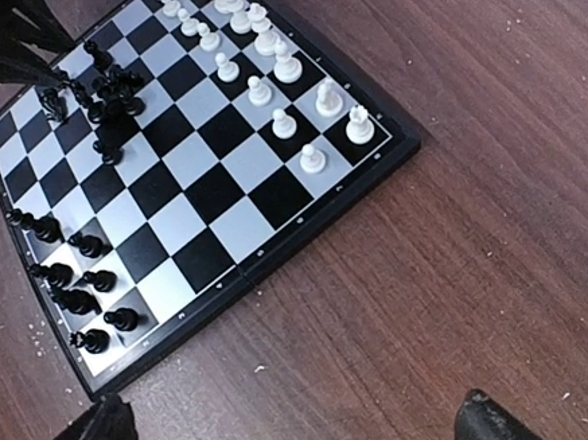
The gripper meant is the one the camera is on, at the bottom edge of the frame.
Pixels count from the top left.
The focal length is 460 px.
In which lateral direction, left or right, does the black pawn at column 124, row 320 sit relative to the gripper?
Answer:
Left.
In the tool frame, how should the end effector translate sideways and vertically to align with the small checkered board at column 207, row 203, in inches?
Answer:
2 inches to the left / 2 inches down.
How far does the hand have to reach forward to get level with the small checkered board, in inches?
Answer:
8 inches.
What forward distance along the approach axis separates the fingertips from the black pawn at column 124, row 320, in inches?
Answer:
6 inches.
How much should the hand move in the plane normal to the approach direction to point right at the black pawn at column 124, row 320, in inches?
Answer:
4 inches to the left / 4 inches down.
